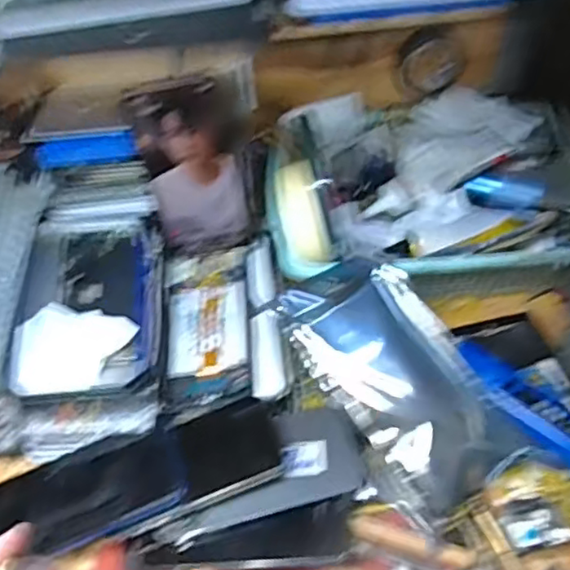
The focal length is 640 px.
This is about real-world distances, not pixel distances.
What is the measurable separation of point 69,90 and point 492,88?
0.371m

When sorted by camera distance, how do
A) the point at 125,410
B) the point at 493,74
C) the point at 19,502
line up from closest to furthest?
the point at 125,410, the point at 19,502, the point at 493,74

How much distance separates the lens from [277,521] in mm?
427

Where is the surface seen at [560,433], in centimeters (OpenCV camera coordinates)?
(19.1, 10.3, 44.3)

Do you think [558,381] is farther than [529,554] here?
Yes

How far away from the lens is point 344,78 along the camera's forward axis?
58.2 cm

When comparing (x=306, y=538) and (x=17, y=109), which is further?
(x=17, y=109)

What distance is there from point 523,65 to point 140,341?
0.410 m

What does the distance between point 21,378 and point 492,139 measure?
1.398 ft

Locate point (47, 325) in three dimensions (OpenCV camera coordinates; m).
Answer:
(-0.179, 0.031, 0.480)

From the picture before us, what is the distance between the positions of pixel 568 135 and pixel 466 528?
0.360 meters

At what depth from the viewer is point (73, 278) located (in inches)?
20.34

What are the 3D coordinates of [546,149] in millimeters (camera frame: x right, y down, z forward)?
(235, -121, 589)

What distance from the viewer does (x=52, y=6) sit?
0.429 m

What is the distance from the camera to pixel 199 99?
477 mm

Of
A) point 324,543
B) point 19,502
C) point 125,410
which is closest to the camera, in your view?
point 324,543

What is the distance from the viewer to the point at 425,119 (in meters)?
0.598

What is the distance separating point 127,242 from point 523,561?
0.387m

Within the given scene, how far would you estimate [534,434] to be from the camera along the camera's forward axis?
0.446m

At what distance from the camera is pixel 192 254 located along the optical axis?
0.556m

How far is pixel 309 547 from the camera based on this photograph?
41.9 centimetres

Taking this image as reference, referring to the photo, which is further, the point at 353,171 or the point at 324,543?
the point at 353,171

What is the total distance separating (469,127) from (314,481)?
34.6cm
